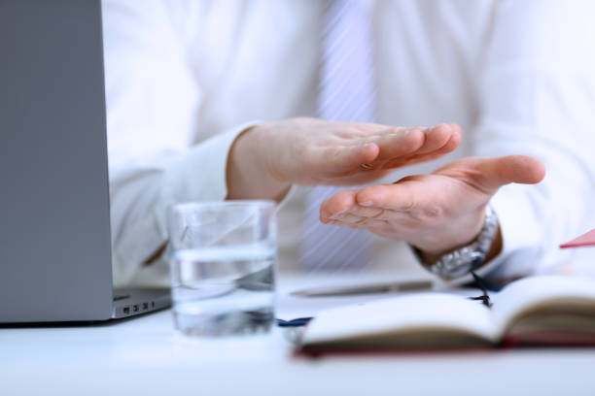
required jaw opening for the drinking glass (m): 0.070
